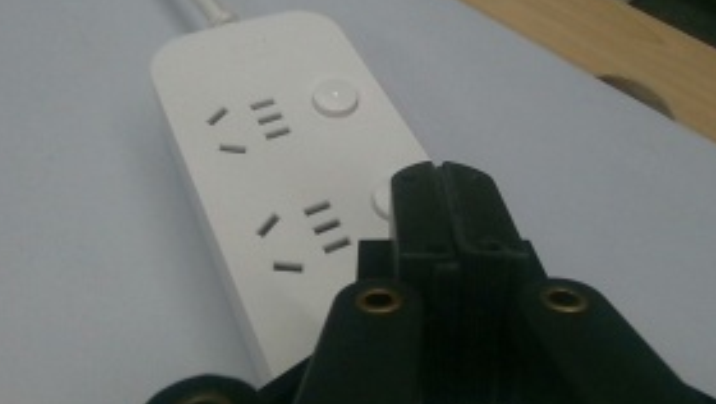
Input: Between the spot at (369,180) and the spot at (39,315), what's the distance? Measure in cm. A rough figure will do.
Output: Just about 10 centimeters.
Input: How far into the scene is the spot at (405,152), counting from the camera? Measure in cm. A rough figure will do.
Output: Approximately 17 centimeters.
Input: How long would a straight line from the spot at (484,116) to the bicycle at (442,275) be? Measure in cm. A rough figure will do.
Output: I can't find the bicycle in this picture.
